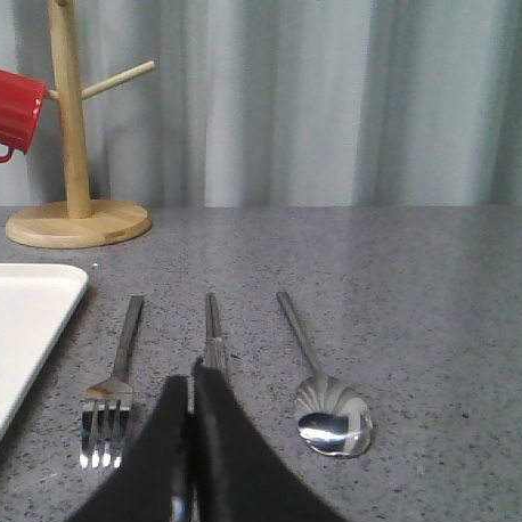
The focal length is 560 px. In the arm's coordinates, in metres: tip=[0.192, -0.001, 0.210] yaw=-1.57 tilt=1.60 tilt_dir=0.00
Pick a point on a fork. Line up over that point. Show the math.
Fork: pixel (108, 404)
Spot straight below the gripper: below the image
Offset right in the image ≈ -0.042 m
Offset up in the image ≈ 0.132 m
Image right, in the arm's axes = (cos(yaw), sin(yaw)) = (cos(-1.57), sin(-1.57)) = (0.001, -1.000)
Image up, in the arm's axes = (-sin(yaw), cos(yaw)) = (1.000, 0.001)
Move = offset right × image right + offset up × image up = -0.042 × (0.001, -1.000) + 0.132 × (1.000, 0.001) = (0.132, 0.042) m
New position = tip + move = (0.192, -0.001) + (0.132, 0.042) = (0.324, 0.041) m
Length of the move = √(0.132² + 0.042²) = 0.139 m
Already lined up (within 0.02 m)? 0.139 ≥ 0.02, so no
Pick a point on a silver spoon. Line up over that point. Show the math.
Silver spoon: pixel (331, 413)
Spot straight below the gripper: below the image
Offset right in the image ≈ 0.065 m
Offset up in the image ≈ 0.136 m
Image right, in the arm's axes = (cos(yaw), sin(yaw)) = (cos(-1.57), sin(-1.57)) = (0.001, -1.000)
Image up, in the arm's axes = (-sin(yaw), cos(yaw)) = (1.000, 0.001)
Move = offset right × image right + offset up × image up = 0.065 × (0.001, -1.000) + 0.136 × (1.000, 0.001) = (0.136, -0.065) m
New position = tip + move = (0.192, -0.001) + (0.136, -0.065) = (0.328, -0.066) m
Length of the move = √(0.136² + (-0.065)²) = 0.151 m
Already lined up (within 0.02 m)? 0.151 ≥ 0.02, so no
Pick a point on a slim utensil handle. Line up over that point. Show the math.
Slim utensil handle: pixel (136, 302)
Spot straight below the gripper: below the image
Offset right in the image ≈ -0.042 m
Offset up in the image ≈ 0.278 m
Image right, in the arm's axes = (cos(yaw), sin(yaw)) = (cos(-1.57), sin(-1.57)) = (0.001, -1.000)
Image up, in the arm's axes = (-sin(yaw), cos(yaw)) = (1.000, 0.001)
Move = offset right × image right + offset up × image up = -0.042 × (0.001, -1.000) + 0.278 × (1.000, 0.001) = (0.278, 0.042) m
New position = tip + move = (0.192, -0.001) + (0.278, 0.042) = (0.470, 0.041) m
Length of the move = √(0.278² + 0.042²) = 0.281 m
Already lined up (within 0.02 m)? 0.281 ≥ 0.02, so no
